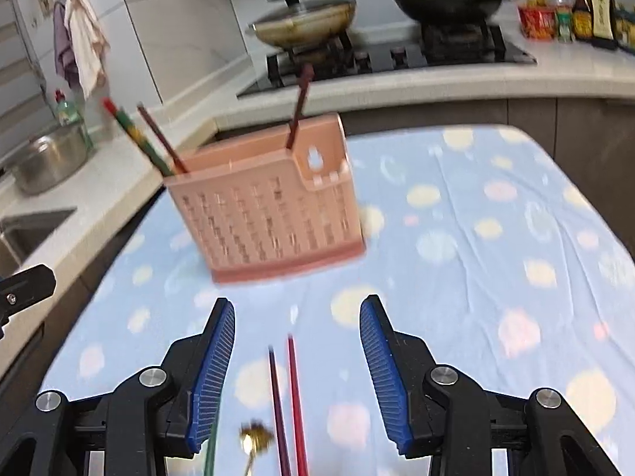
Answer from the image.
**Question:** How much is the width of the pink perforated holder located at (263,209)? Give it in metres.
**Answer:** 0.178 metres

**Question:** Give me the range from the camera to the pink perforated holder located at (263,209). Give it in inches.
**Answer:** 14.2 inches

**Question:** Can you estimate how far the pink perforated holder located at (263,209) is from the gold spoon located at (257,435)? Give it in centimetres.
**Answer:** 21.3 centimetres

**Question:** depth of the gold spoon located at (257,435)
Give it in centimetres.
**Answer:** 24.6 centimetres

